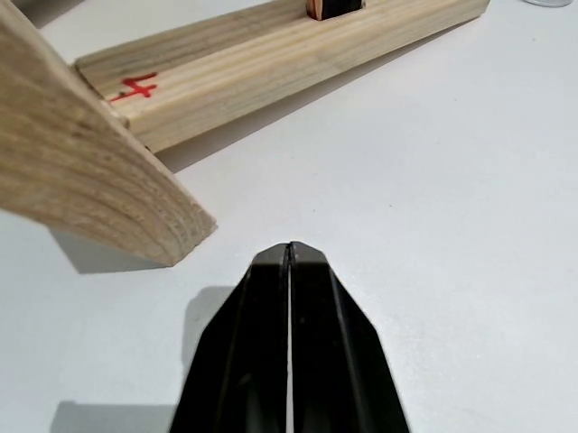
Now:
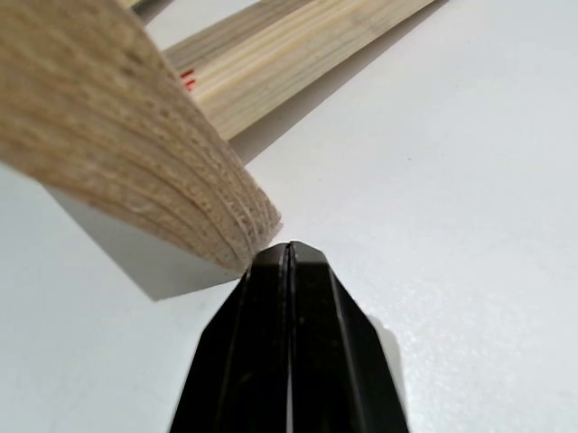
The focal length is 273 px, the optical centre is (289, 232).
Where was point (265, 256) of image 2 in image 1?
on the gripper
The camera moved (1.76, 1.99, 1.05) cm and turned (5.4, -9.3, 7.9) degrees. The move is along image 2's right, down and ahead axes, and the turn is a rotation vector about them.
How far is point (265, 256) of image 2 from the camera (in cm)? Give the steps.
Match in image 1: it moves with the camera, so can't triangulate
Depth by eye ≈ 8.8 cm
